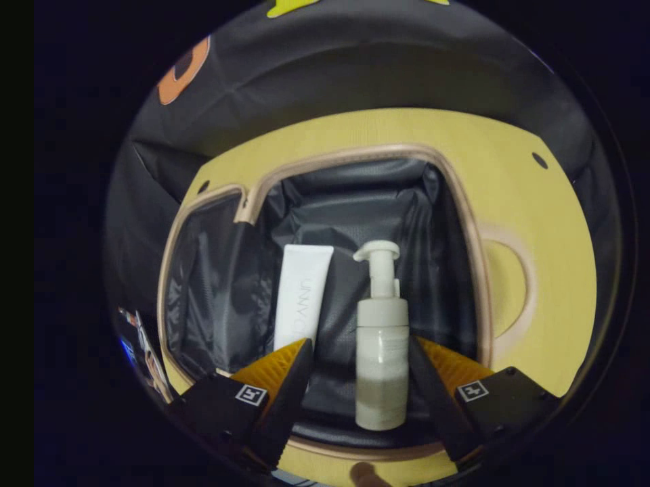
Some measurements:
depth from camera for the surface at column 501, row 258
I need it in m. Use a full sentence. In this image, the depth of the surface at column 501, row 258 is roughly 0.183 meters.
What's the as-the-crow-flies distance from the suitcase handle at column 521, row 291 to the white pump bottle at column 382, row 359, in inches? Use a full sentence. The suitcase handle at column 521, row 291 and the white pump bottle at column 382, row 359 are 7.8 inches apart.
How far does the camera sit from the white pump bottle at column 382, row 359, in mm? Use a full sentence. The white pump bottle at column 382, row 359 has a depth from the camera of 106 millimeters.
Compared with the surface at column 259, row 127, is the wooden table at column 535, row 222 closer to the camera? yes
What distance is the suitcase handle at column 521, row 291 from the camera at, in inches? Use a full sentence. The estimated depth of the suitcase handle at column 521, row 291 from the camera is 6.3 inches.
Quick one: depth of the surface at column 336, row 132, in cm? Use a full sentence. Looking through the camera, the surface at column 336, row 132 is about 36.5 centimeters away.
